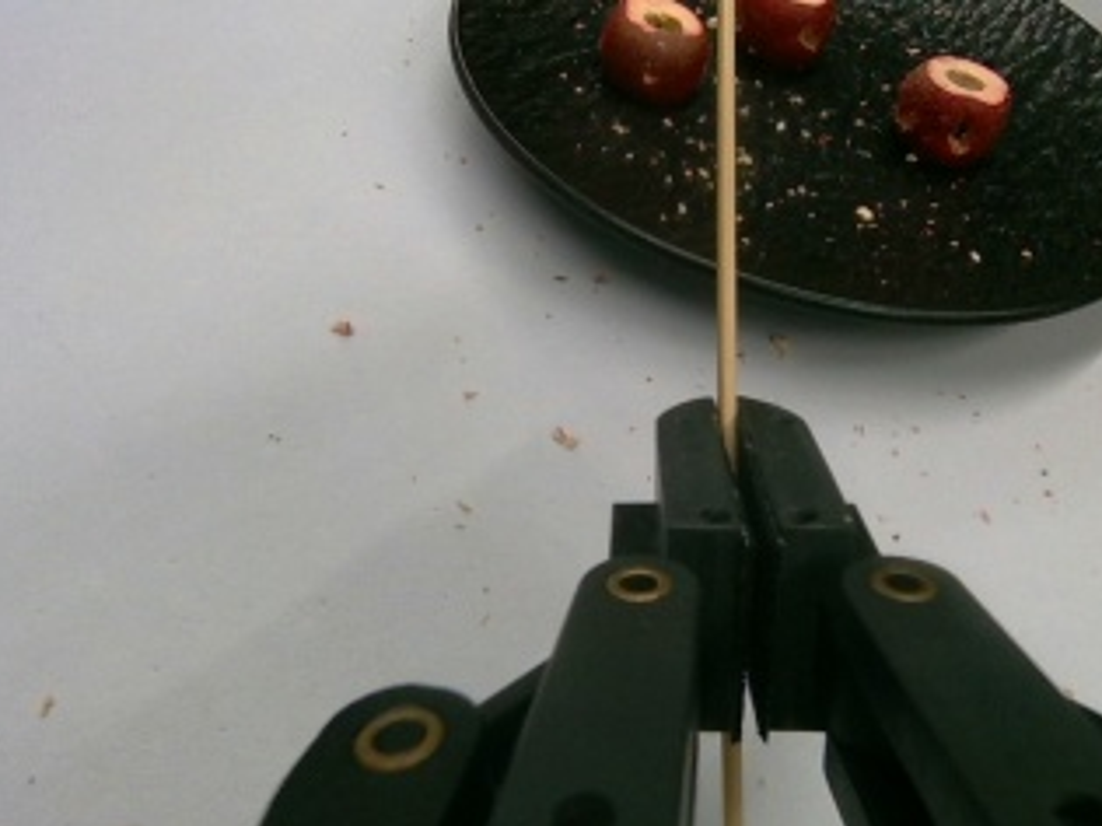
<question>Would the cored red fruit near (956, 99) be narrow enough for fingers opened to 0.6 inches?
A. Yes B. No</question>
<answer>B</answer>
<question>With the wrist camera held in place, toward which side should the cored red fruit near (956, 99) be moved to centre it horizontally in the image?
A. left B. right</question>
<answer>A</answer>
